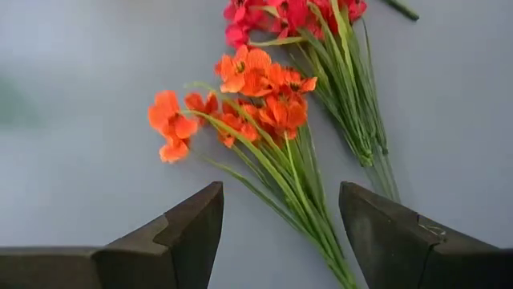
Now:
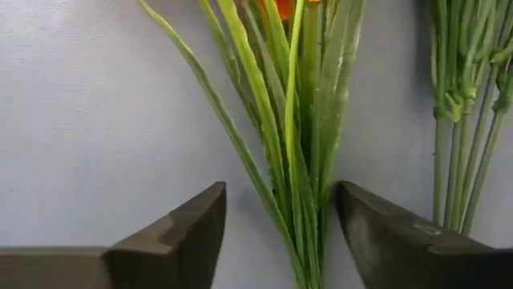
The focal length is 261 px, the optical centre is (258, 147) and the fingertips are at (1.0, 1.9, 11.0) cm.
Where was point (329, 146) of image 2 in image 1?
[321, 196]
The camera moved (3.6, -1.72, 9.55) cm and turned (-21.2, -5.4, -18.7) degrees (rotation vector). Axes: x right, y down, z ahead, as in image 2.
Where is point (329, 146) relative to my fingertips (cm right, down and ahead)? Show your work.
Same point in image 1: (321, 196)
Lens distortion: small
With the camera's turn undone = (321, 196) rotated by (21.2, 5.4, 18.7) degrees = (343, 122)
Shift in y = 122 - 146 = -24 px
Pixels from centre = 122 - 147 = -25 px
Depth = (focal length * move down - pixels from centre * move ahead) / shift = (261 * (-1.72) - (-25) * 9.55) / (-24) = (-448.92 - (-238.75)) / (-24) = -210.17 / (-24) = 8.8 cm
Right of the camera = (x - centre x) * depth / focal length = (329 - 258) * 8.8 / 261 = 2.4 cm
Down from the camera = (y - centre y) * depth / focal length = (146 - 147) * 8.8 / 261 = 0.0 cm
Offset = (right, down, depth) - fingertips = (2.4, 0.0, 8.8) - (1.0, 1.9, 11.0) = (1.4, -1.9, -2.2) cm
If I closed now, would that point be between the fingertips? no
